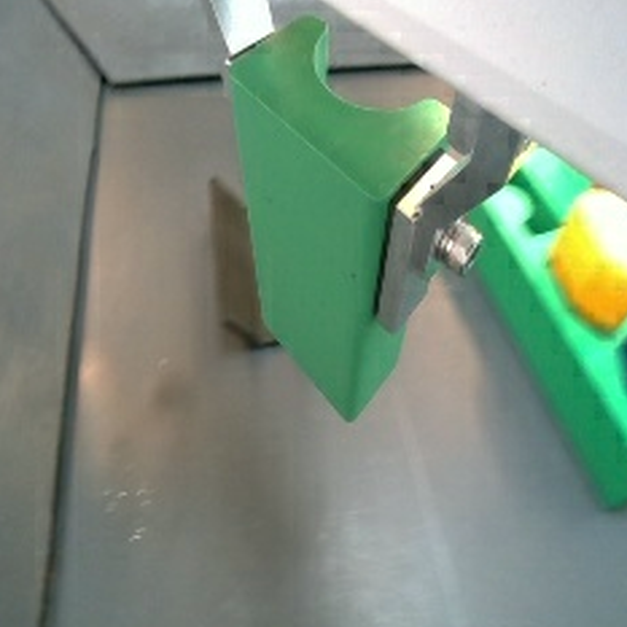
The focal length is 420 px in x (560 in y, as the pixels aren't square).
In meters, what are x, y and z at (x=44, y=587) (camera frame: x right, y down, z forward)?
(-0.164, 0.126, 0.252)

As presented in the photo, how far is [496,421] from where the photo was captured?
327 millimetres

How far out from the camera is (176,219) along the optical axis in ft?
1.31

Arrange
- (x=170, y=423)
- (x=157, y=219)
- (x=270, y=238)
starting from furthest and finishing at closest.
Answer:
(x=157, y=219), (x=170, y=423), (x=270, y=238)

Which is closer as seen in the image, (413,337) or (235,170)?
(413,337)

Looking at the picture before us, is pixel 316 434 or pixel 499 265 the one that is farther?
pixel 499 265

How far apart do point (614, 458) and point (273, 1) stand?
48.7cm

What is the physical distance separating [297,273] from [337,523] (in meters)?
0.18

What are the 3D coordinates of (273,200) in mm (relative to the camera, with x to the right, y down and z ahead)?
(-13, -28, 137)

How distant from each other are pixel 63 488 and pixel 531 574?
1.049 feet

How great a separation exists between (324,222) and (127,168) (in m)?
0.37

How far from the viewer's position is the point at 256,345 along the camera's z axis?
342mm

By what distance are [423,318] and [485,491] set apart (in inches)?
4.56

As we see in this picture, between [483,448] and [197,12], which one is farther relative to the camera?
[197,12]

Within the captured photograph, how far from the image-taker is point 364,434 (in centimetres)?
31.6

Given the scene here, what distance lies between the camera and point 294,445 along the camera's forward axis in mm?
309

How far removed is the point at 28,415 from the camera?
0.28 meters

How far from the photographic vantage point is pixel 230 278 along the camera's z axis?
0.33 meters

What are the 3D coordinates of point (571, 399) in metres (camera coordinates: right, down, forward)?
(0.192, 0.048, 0.313)

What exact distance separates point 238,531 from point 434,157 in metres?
0.24

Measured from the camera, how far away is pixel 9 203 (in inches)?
12.95

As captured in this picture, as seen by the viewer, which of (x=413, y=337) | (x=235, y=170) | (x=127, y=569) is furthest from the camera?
(x=235, y=170)

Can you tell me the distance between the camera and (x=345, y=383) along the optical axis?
173mm
